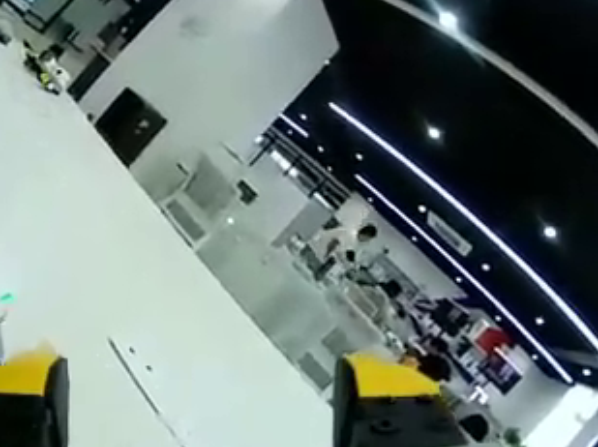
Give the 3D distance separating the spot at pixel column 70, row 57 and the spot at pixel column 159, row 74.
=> 1.61 m
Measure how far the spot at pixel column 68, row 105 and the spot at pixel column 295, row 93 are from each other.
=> 2.64 m
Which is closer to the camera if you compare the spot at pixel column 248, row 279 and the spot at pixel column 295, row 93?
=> the spot at pixel column 248, row 279
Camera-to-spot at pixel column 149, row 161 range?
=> 2.87 m
